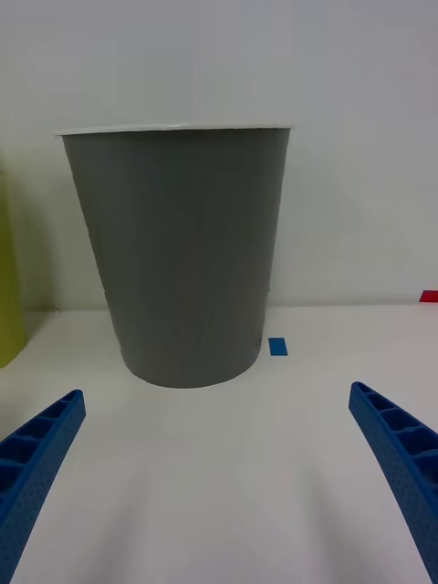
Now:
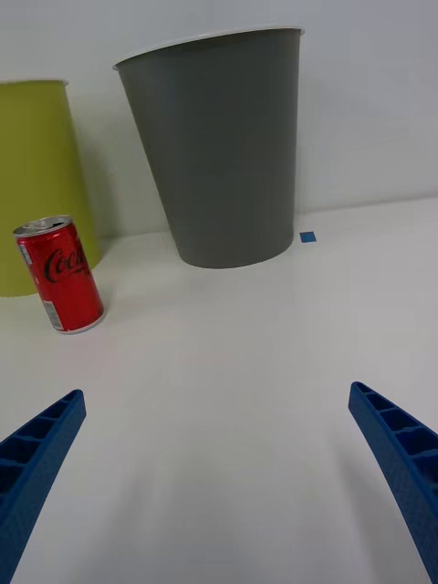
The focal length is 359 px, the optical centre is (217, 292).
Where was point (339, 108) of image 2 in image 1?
[319, 202]
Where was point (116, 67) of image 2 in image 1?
[62, 137]
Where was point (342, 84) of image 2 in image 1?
[323, 178]
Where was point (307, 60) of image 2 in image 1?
[288, 149]
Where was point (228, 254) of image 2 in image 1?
[184, 371]
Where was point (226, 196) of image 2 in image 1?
[189, 307]
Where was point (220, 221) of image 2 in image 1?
[178, 334]
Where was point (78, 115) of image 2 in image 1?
[17, 171]
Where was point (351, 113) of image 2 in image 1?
[330, 209]
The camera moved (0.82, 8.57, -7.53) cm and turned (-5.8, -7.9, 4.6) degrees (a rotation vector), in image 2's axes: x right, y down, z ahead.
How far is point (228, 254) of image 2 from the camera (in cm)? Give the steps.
Same point in image 1: (184, 371)
Lens distortion: small
Corrected for the turn = (184, 371) rotated by (5.8, 7.9, -4.6) degrees = (239, 334)
Disparity in y = 334 - 254 = 80 px
Pixels from centre = 334 - 292 = 42 px
Depth = (focal length · move down - pixels from centre · move ahead) / disparity = (359 · 8.57 - 42 · (-7.53)) / 80 = (3076.63 - (-316.26)) / 80 = 3392.89 / 80 = 42.4 cm
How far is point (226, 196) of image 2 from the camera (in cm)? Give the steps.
Same point in image 1: (189, 307)
Lens distortion: small
Corrected for the turn = (189, 307) rotated by (5.8, 7.9, -4.6) degrees = (238, 271)
Disparity in y = 271 - 196 = 75 px
Pixels from centre = 271 - 292 = -21 px
Depth = (focal length · move down - pixels from centre · move ahead) / disparity = (359 · 8.57 - (-21) · (-7.53)) / 75 = (3076.63 - 158.13) / 75 = 2918.5 / 75 = 38.9 cm
